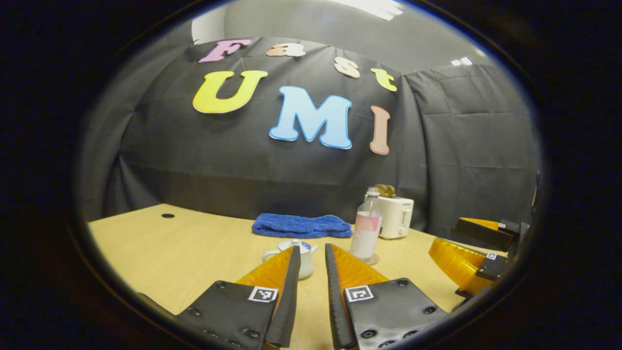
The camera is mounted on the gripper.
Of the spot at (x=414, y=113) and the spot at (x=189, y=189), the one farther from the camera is the spot at (x=414, y=113).
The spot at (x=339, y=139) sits 681 mm from the camera.
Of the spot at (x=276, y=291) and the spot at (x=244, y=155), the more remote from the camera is the spot at (x=244, y=155).
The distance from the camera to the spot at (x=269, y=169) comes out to 607 mm.
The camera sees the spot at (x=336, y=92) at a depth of 690 mm.
